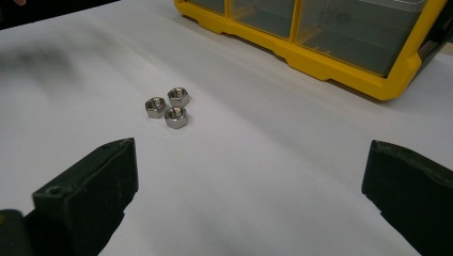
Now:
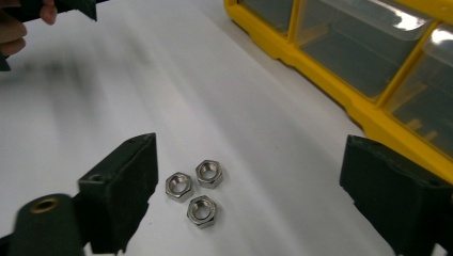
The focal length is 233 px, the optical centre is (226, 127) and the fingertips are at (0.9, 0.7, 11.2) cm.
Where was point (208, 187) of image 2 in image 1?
[178, 104]
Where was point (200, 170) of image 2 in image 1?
[171, 93]
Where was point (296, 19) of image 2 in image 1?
[228, 1]
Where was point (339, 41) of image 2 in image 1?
[262, 14]
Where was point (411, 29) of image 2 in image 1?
out of view
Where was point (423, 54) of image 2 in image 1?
[302, 1]
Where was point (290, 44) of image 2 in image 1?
[228, 18]
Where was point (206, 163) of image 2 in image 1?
[175, 88]
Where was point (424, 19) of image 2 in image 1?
out of view
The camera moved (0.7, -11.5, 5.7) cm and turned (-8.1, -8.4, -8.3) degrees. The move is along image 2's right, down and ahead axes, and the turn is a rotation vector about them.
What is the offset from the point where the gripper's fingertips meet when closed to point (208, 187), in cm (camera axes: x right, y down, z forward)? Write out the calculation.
Match in image 1: (178, 104)
Lens distortion: small
With the camera's turn undone = (178, 104) rotated by (8.1, 8.4, 8.3) degrees = (218, 66)
Parallax in y = 66 - 187 = -121 px
Pixels from centre = 66 - 127 = -61 px
Depth = (focal length * move down - pixels from centre * move ahead) / parallax = (233 * (-11.5) - (-61) * 5.7) / (-121) = (-2679.5 - (-347.7)) / (-121) = -2331.8 / (-121) = 19.3 cm
Right of the camera = (x - centre x) * depth / focal length = (208 - 226) * 19.3 / 233 = -1.5 cm
Down from the camera = (y - centre y) * depth / focal length = (187 - 127) * 19.3 / 233 = 5.0 cm
Offset = (right, down, depth) - fingertips = (-1.5, 5.0, 19.3) - (0.9, 0.7, 11.2) = (-2.4, 4.3, 8.1) cm
Would closing now pinch that exact spot? no
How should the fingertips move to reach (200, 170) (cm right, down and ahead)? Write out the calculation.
Match in image 1: (171, 93)
Lens distortion: small
With the camera's turn undone = (171, 93) rotated by (8.1, 8.4, 8.3) degrees = (213, 54)
Parallax in y = 54 - 170 = -116 px
Pixels from centre = 54 - 127 = -73 px
Depth = (focal length * move down - pixels from centre * move ahead) / parallax = (233 * (-11.5) - (-73) * 5.7) / (-116) = (-2679.5 - (-416.1)) / (-116) = -2263.4 / (-116) = 19.5 cm
Right of the camera = (x - centre x) * depth / focal length = (200 - 226) * 19.5 / 233 = -2.2 cm
Down from the camera = (y - centre y) * depth / focal length = (170 - 127) * 19.5 / 233 = 3.6 cm
Offset = (right, down, depth) - fingertips = (-2.2, 3.6, 19.5) - (0.9, 0.7, 11.2) = (-3.1, 2.9, 8.3) cm
Would closing now pinch that exact spot? no
